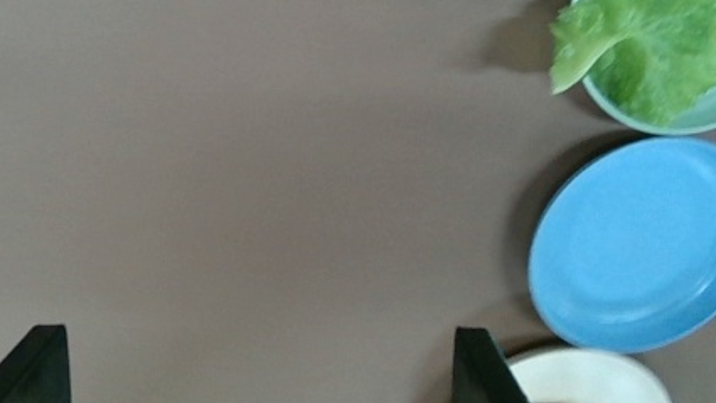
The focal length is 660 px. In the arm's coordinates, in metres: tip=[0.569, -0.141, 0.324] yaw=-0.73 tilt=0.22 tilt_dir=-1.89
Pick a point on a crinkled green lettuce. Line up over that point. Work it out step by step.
Crinkled green lettuce: at (646, 32)
Going straight down, the gripper lands at: (246, 73)
Offset right in the image ≈ 0.288 m
Offset up in the image ≈ 0.025 m
Image right, in the arm's axes = (cos(yaw), sin(yaw)) = (cos(-0.73), sin(-0.73)) = (0.745, -0.667)
Image up, in the arm's axes = (-sin(yaw), cos(yaw)) = (0.667, 0.745)
Move = offset right × image right + offset up × image up = 0.288 × (0.745, -0.667) + 0.025 × (0.667, 0.745) = (0.231, -0.173) m
Goal = tip + move = (0.569, -0.141) + (0.231, -0.173) = (0.800, -0.314) m
Length of the move = √(0.231² + (-0.173)²) = 0.289 m
Lined up already (within 0.02 m)? 0.289 ≥ 0.02, so no
